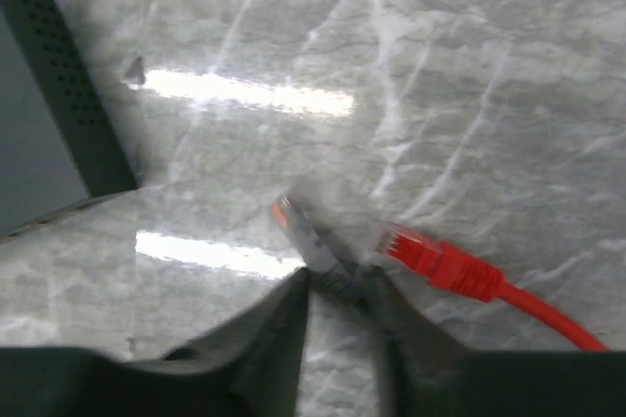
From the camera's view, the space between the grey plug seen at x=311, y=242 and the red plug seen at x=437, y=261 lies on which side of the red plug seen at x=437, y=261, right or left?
left
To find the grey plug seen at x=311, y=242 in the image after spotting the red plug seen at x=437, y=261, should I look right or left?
left
